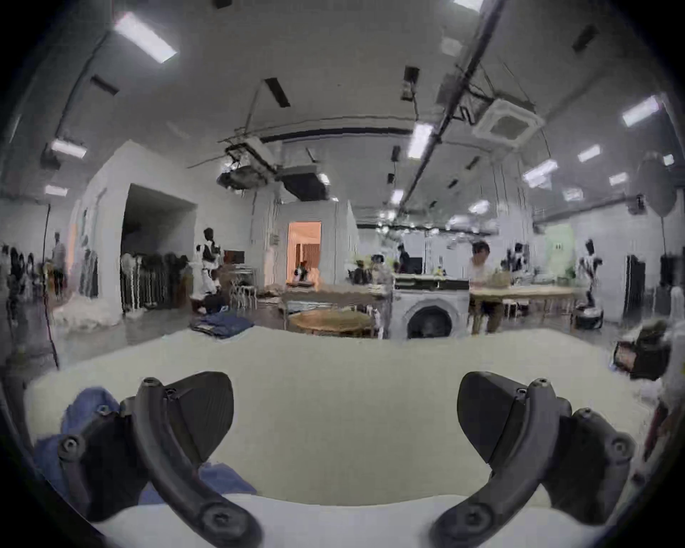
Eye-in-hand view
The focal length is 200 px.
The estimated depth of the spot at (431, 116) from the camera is 3.45 metres.
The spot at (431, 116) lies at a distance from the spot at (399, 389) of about 5.30 metres.
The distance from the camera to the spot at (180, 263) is 3.34 metres.
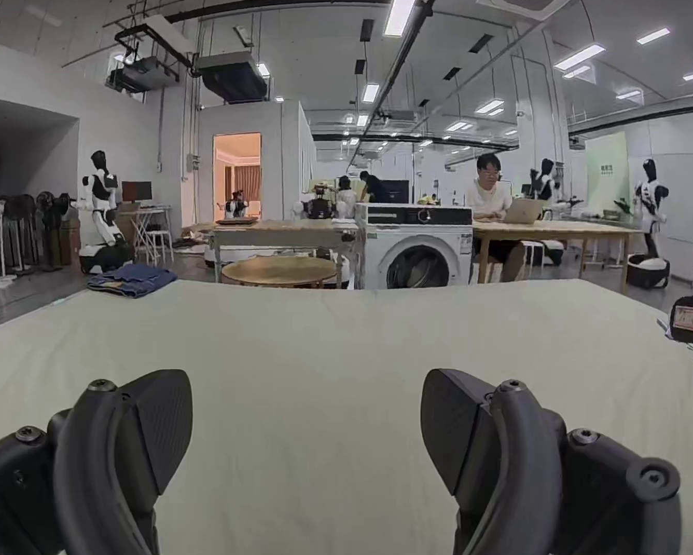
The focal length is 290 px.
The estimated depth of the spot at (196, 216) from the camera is 5.88 metres.
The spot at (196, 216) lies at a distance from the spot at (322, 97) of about 5.35 metres.
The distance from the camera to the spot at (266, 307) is 0.83 metres.
